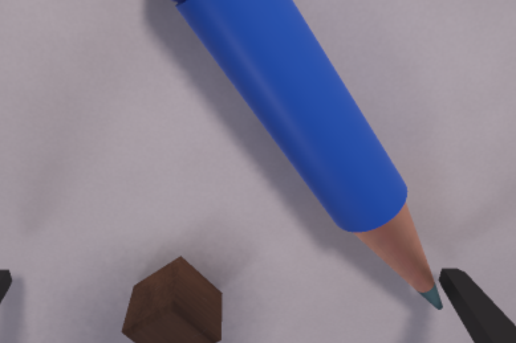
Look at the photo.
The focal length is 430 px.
The lateral move that lines the hand up with the block @ (174, 313) is 11mm to the left.
Straight-line range from the fingertips to the marker @ (284, 76): 54mm.
